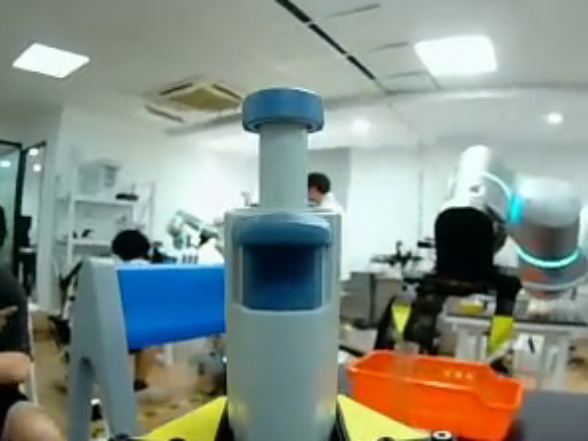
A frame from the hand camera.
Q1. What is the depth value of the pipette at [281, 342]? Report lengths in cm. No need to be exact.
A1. 8 cm from the camera.

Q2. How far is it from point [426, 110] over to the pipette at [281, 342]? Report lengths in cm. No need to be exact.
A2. Around 460 cm.

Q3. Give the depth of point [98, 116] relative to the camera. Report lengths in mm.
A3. Roughly 4755 mm.

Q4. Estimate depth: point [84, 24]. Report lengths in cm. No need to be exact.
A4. About 270 cm.

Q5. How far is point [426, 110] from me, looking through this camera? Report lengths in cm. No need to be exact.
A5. 428 cm.

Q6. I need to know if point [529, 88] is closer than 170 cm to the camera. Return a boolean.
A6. False

